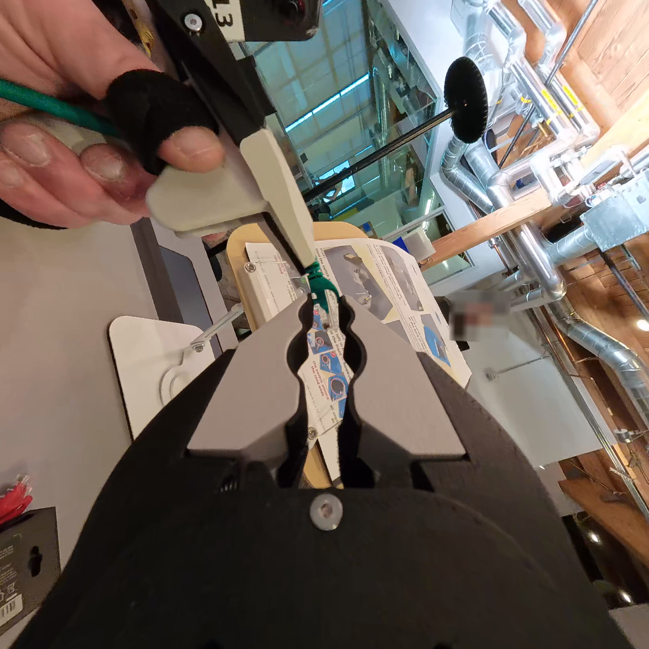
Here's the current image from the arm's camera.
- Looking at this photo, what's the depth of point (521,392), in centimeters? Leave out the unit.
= 394.7
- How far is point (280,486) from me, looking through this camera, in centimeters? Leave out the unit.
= 27.1
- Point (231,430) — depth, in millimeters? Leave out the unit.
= 68
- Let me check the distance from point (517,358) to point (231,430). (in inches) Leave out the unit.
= 192.1
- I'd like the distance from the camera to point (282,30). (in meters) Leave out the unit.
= 0.160
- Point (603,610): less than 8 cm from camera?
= yep
